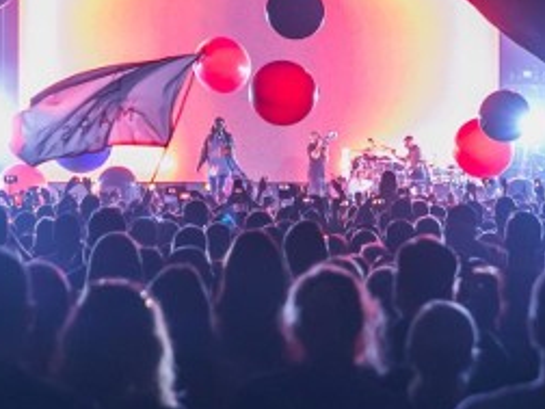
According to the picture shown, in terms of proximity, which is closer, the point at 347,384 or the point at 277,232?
the point at 347,384

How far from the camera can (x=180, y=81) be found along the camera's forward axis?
12696 mm

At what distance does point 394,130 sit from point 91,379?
22996mm

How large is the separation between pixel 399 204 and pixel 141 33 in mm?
16423

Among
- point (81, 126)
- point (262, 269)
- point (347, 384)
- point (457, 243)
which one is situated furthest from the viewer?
point (81, 126)

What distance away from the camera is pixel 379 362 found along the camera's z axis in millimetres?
4964

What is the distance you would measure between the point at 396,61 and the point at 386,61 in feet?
0.69

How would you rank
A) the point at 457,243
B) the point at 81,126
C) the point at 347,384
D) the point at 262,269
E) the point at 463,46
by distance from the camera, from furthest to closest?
1. the point at 463,46
2. the point at 81,126
3. the point at 457,243
4. the point at 262,269
5. the point at 347,384

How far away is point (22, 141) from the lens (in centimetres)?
1208

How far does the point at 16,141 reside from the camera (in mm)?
12103

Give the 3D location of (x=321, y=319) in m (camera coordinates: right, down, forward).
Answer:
(0.14, 0.32, 4.00)

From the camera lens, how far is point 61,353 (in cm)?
428

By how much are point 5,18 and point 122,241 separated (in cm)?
2210

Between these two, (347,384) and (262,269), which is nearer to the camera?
(347,384)

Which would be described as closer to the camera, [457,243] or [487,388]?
[487,388]

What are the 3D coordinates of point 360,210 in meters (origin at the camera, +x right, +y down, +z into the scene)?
(0.84, 0.06, 13.69)

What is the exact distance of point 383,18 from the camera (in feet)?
88.7

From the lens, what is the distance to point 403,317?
19.7 feet

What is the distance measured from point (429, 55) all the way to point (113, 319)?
76.1 feet

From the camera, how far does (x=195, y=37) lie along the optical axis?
27343 mm

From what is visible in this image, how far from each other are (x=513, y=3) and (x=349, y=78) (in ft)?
59.8

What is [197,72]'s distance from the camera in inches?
610

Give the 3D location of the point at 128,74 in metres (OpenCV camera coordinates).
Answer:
(-1.25, -1.14, 12.55)
